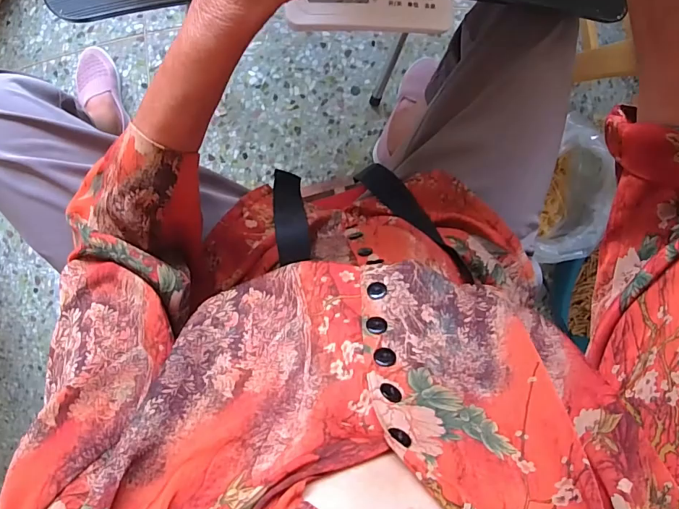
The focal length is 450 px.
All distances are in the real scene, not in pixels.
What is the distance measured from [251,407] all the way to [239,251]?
0.20 meters

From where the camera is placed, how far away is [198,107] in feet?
0.82

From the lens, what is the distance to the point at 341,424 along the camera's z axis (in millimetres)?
202

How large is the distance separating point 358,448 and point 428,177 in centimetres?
33.4

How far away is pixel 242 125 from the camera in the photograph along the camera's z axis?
81.4cm

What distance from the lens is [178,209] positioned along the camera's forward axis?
304 mm

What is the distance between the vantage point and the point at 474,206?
438 mm

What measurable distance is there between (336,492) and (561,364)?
172mm

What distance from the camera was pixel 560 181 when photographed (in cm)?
85.6

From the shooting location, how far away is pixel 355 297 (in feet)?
0.90

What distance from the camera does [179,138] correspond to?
0.852 ft

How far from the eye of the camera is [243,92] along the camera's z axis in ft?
2.64

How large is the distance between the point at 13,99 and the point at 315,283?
32.9 centimetres

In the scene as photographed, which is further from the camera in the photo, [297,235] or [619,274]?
[297,235]

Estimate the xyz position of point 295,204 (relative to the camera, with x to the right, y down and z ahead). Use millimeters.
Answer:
(-45, -51, 455)

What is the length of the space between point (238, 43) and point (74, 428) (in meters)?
0.23

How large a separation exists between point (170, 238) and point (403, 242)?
19.0 cm

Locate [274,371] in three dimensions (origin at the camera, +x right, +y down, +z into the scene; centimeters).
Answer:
(-3.8, 7.1, 25.9)

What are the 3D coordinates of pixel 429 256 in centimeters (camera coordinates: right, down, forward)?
(7.6, 0.2, 36.8)
